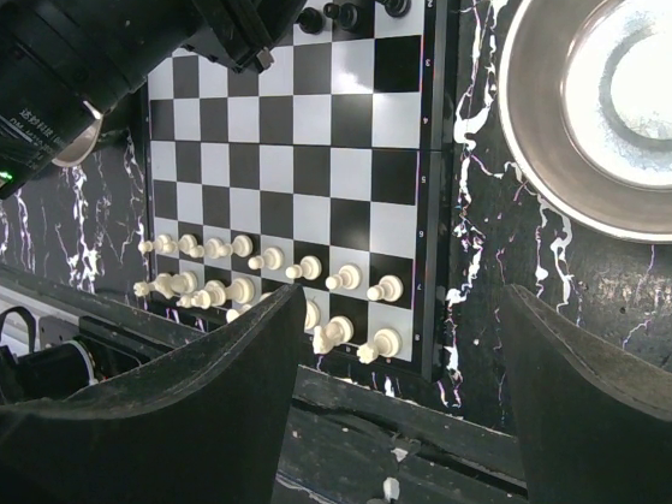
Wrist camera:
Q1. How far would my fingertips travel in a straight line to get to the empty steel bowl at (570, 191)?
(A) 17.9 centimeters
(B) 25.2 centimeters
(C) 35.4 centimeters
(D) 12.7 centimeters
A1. D

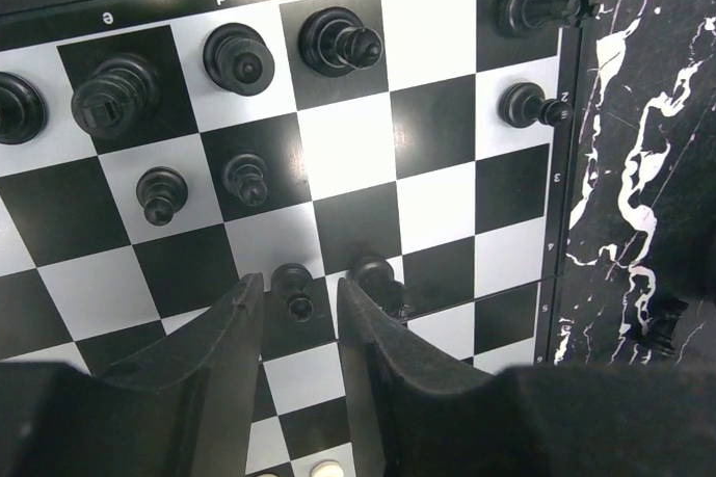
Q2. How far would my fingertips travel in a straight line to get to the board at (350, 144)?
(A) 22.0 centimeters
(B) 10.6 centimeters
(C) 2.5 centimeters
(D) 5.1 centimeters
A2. D

